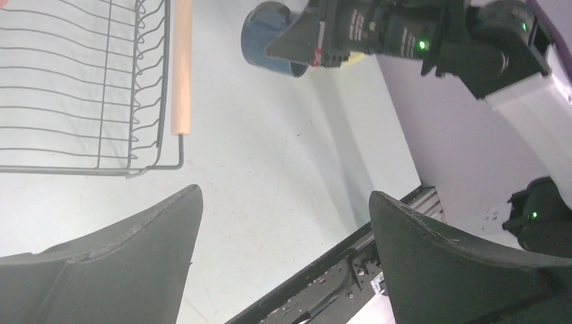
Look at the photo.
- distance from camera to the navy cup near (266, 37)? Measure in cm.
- 39.5 centimeters
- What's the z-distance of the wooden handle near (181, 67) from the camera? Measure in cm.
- 29.8 centimeters
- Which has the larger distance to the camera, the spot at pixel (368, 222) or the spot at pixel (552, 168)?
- the spot at pixel (368, 222)
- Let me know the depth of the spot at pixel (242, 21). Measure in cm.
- 59.0 centimeters
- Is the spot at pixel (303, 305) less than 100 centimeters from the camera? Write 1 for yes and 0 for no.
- 1
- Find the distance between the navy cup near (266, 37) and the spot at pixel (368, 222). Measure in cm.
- 48.7 centimeters
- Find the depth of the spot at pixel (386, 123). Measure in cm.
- 79.7 centimeters
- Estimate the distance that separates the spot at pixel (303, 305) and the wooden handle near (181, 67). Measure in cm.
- 47.1 centimeters
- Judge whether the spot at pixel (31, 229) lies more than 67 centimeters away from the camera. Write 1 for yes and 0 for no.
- 0
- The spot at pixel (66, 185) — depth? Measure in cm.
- 38.4 centimeters
